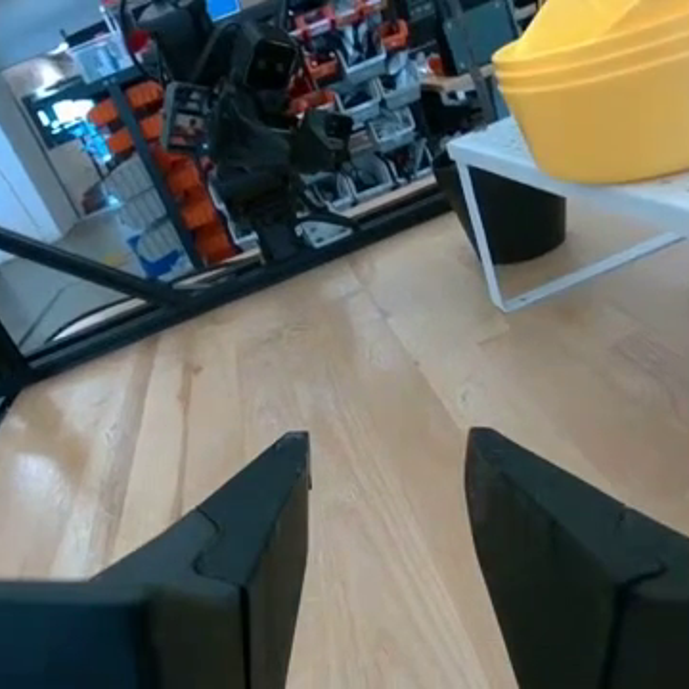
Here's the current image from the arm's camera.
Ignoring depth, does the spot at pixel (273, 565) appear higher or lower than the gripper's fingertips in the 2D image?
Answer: Lower
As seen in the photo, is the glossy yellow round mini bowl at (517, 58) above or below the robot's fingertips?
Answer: Above
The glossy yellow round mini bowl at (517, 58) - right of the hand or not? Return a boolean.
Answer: True
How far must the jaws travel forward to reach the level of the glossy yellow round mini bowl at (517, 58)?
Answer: About 186 millimeters
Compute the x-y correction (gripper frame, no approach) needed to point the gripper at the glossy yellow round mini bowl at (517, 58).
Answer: 70 millimeters to the right / 79 millimeters up
